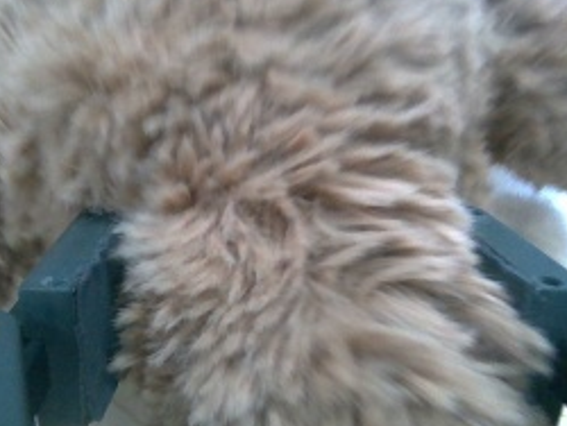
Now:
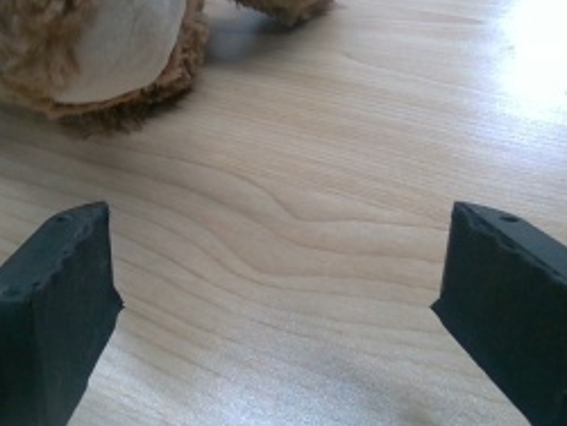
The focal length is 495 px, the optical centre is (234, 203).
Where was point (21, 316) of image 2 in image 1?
on the gripper
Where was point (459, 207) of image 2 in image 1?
on the gripper
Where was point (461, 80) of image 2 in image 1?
out of view
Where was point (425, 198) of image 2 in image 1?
out of view
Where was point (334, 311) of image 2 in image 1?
out of view
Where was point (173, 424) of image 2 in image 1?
out of view
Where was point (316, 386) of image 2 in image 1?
out of view
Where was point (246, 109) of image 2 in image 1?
hidden
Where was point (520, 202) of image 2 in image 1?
out of view
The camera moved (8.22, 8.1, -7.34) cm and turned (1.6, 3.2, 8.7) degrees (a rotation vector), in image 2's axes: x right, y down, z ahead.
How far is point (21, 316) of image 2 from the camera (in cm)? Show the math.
Match in image 1: it moves with the camera, so can't triangulate
Estimated depth ≈ 6.5 cm
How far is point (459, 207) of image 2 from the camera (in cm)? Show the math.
Match in image 1: it moves with the camera, so can't triangulate
Estimated depth ≈ 9.2 cm
